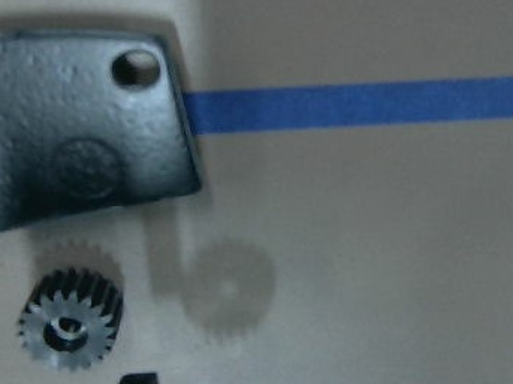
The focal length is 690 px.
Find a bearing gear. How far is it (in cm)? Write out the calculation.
Pixel: (69, 324)
Edge pixels: (51, 366), (92, 272)
Apparent size = sqrt((92 - 51)**2 + (366 - 272)**2) = 103 px
Actual size ~ 2.3 cm
Depth = focal length * actual size / apparent size = 690 * 2.3 / 103 = 15.4 cm
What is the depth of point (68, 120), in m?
0.139
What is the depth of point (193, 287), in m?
0.166
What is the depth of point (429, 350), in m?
0.179
